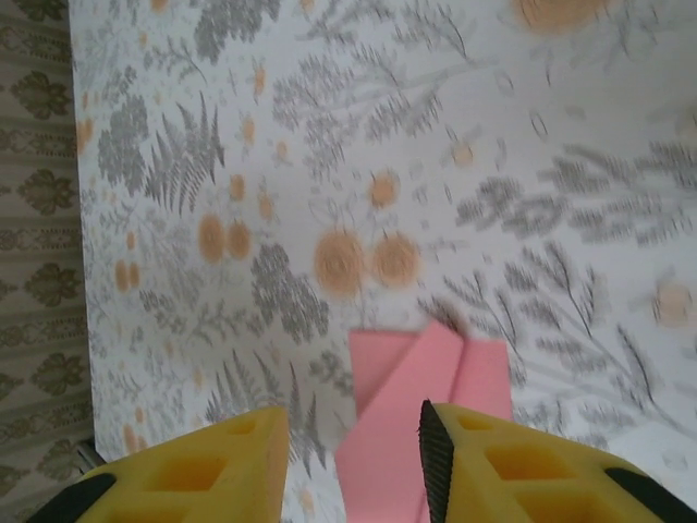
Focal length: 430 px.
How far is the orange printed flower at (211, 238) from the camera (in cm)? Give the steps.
Physical span ≈ 4.1 cm
Opposite edges: (211, 214), (211, 263)
Span in the image = 263 − 214 = 49 px
Depth = focal length × physical span ÷ span in the image = 430 × 4.1 ÷ 49 = 36.0 cm
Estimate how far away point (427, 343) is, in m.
0.207
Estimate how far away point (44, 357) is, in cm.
64.9
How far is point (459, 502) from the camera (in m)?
0.067
